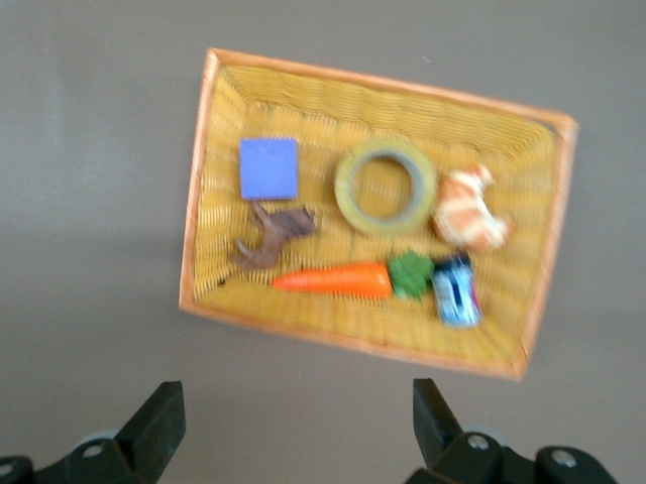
Which would be the incorrect pick if the instruction was 'take the one on the right in this view', the croissant at (462, 221) or the carrot at (355, 279)?

the carrot

The arm sets a ruler down so it separates the croissant at (462, 221) from the purple block at (267, 158). Which side of the ruler is the croissant at (462, 221) on in the image, right or left?

right

